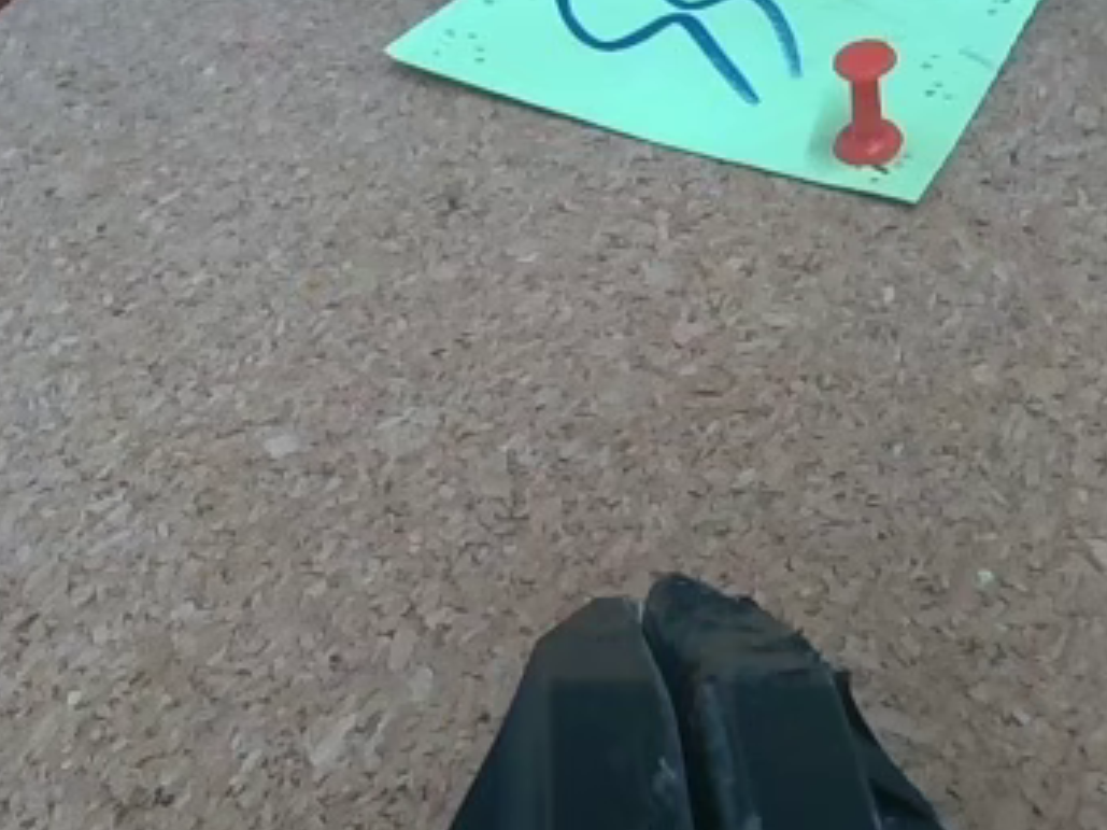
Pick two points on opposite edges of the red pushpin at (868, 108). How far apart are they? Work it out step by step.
Physical size ≈ 1.4 cm
Opposite edges: (868, 40), (868, 166)
Apparent size = 166 − 40 = 126 px
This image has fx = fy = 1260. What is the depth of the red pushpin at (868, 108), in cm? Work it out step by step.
Depth = focal length × physical size / apparent size = 1260 × 1.4 / 126 = 14.0 cm
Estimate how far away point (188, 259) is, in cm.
15.0
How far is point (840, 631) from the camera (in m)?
0.106
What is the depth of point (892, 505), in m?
0.114
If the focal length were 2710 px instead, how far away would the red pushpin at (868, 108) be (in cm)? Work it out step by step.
Depth = focal length × physical size / apparent size = 2710 × 1.4 / 126 = 30.1 cm
